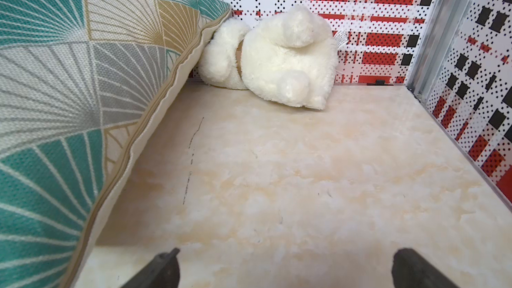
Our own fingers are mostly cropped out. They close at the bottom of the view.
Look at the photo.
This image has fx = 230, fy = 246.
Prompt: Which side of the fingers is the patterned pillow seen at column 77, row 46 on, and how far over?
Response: 15.9 cm to the left

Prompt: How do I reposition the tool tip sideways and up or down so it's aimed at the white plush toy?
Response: 1.1 cm to the left, 3.3 cm up

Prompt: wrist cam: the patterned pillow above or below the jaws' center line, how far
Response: 6.8 cm up

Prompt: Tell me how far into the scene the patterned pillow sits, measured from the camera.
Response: Approximately 17.3 cm

